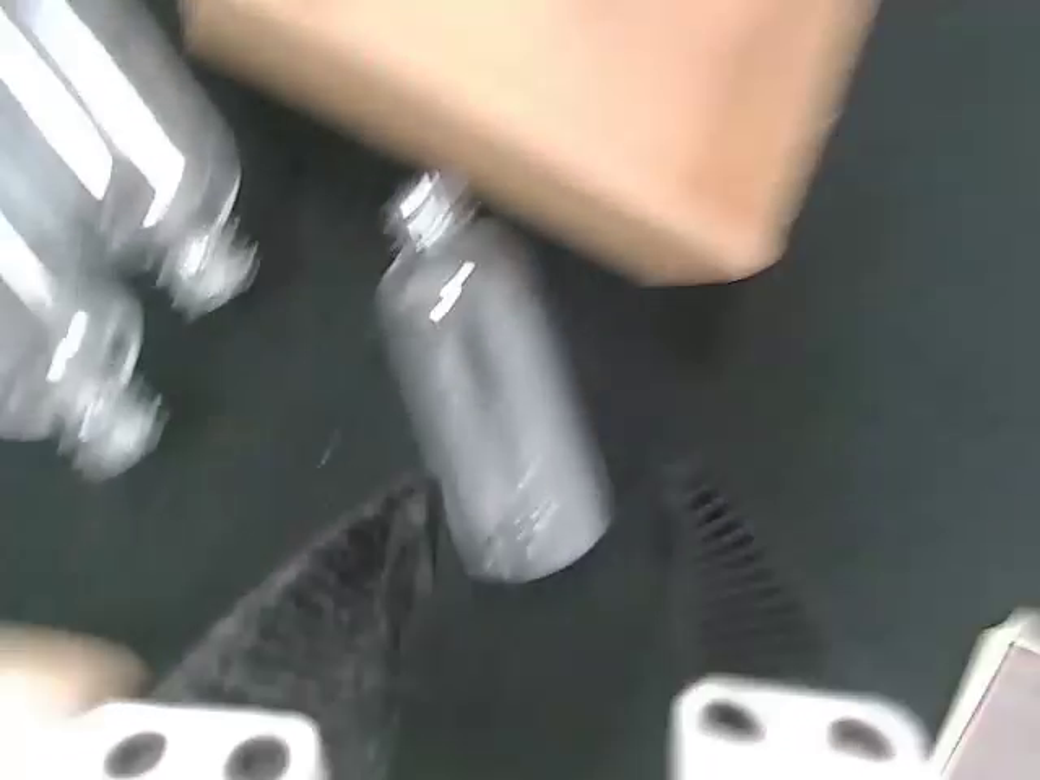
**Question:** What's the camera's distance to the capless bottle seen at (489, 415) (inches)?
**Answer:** 8.6 in

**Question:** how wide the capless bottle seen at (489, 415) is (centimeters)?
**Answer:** 5.2 cm

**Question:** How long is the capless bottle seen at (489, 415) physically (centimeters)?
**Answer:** 12.4 cm

